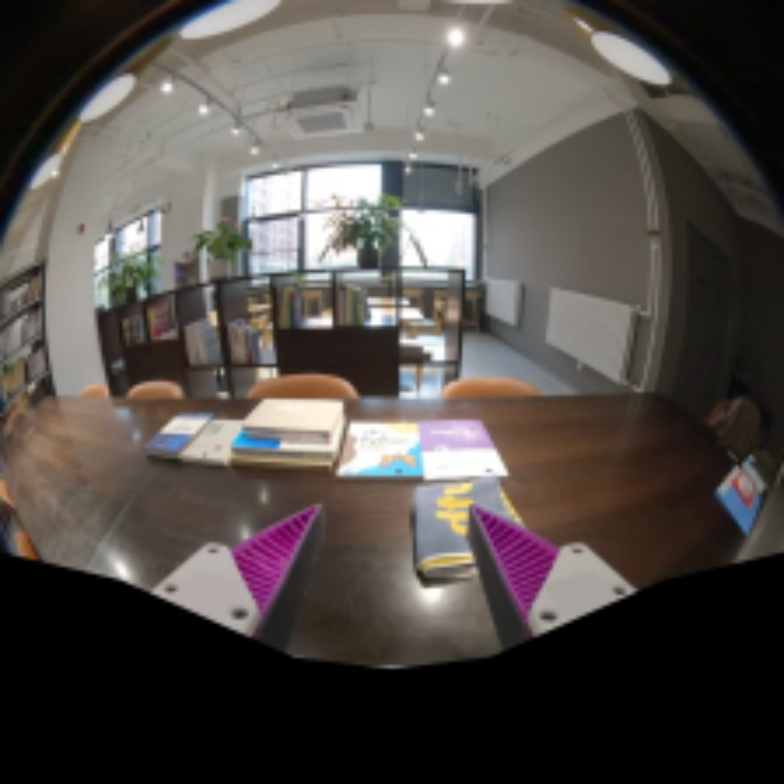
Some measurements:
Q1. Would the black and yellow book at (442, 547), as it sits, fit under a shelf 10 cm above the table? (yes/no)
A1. Yes.

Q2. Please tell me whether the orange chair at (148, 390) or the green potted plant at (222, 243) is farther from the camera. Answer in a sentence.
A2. The green potted plant lies farther out.

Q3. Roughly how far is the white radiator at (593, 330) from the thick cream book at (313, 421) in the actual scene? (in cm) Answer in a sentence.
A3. They're about 285 cm apart.

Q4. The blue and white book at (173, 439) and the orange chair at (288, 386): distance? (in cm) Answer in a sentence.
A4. They're about 48 cm apart.

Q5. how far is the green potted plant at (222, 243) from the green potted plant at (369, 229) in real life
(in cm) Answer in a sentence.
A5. The distance is about 104 cm.

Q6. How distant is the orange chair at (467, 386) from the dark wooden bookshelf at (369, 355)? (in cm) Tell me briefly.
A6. Just about 81 cm.

